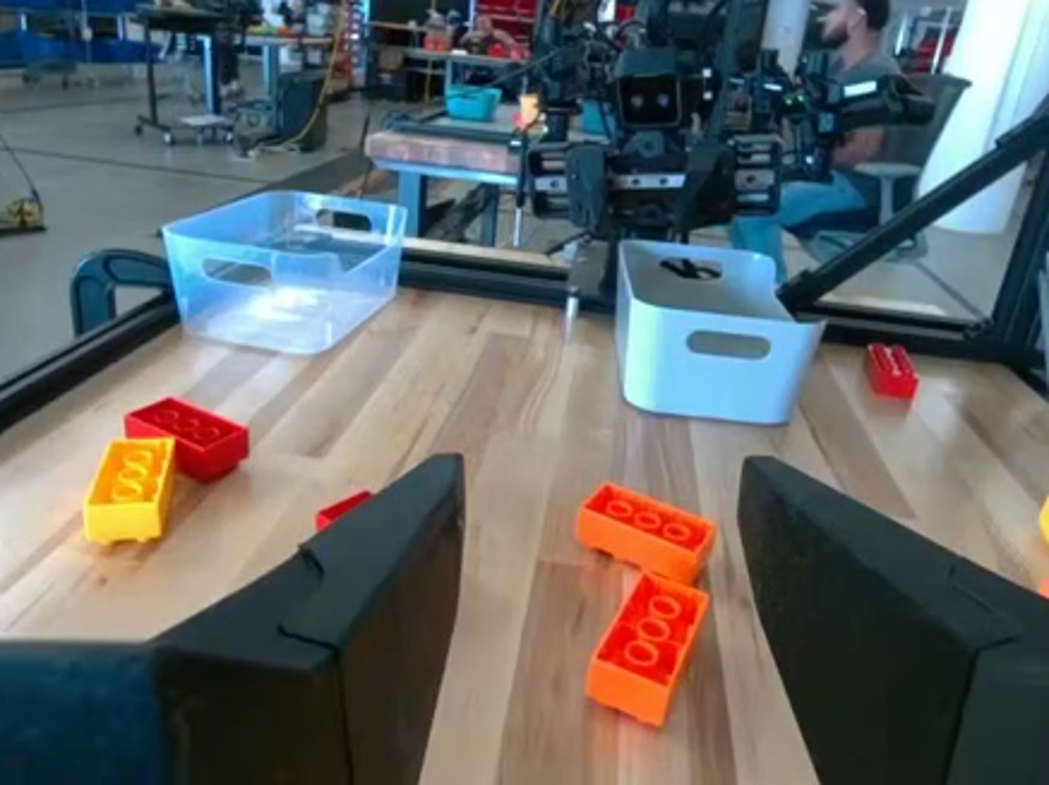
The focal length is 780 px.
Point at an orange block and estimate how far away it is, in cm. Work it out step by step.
Location: (649, 639)
Edge pixels: (607, 631), (686, 662)
Size in the image = √((686 - 607)² + (662 - 631)²) = 85 px
True size ≈ 3.3 cm
Depth = focal length × true size / size in the image = 780 × 3.3 / 85 = 30.3 cm
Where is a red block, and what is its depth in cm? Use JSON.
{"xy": [212, 438], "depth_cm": 43.1}
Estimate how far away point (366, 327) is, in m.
0.656
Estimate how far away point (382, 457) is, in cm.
46.6
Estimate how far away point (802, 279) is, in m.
0.731
